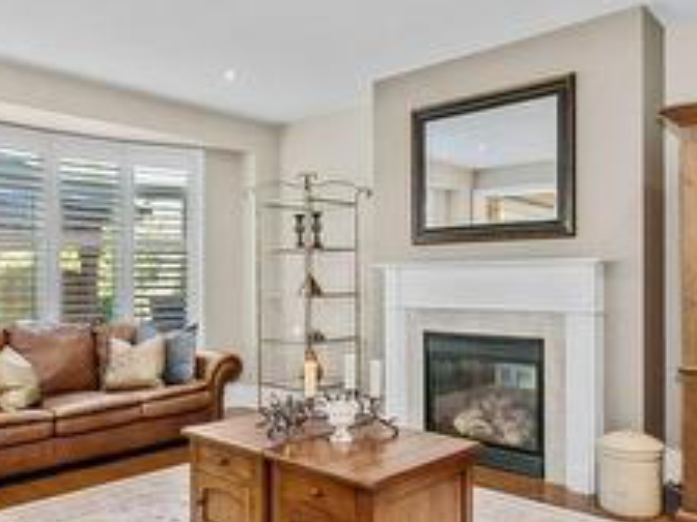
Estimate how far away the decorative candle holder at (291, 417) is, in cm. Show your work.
Endpoints: (259, 416), (324, 416)
Real size ≈ 26.3 cm
Size in pixels = 324 − 259 = 65 px
Focal length ≈ 660 px
Depth = focal length × real size / size in pixels = 660 × 26.3 / 65 = 267.0 cm
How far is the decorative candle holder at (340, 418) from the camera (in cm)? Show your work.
Endpoints: (342, 393), (342, 444)
Real size ≈ 19.4 cm
Size in pixels = 444 − 393 = 51 px
Depth = focal length × real size / size in pixels = 660 × 19.4 / 51 = 251.1 cm
